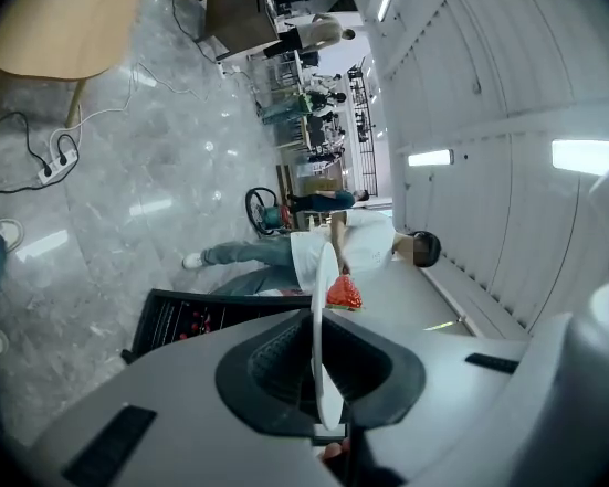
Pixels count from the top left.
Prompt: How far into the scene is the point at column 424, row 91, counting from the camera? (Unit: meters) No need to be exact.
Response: 1.6 m

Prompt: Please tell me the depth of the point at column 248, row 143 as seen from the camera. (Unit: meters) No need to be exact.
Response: 1.9 m

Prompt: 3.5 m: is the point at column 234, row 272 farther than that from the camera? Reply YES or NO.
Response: NO

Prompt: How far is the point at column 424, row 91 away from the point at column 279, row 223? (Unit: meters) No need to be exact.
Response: 3.0 m

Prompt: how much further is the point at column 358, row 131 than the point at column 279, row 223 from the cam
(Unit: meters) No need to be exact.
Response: 1.3 m

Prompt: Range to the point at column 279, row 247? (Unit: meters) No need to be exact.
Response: 0.9 m

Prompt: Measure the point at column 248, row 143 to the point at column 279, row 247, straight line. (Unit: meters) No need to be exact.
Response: 1.8 m

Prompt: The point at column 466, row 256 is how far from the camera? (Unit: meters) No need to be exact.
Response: 1.7 m

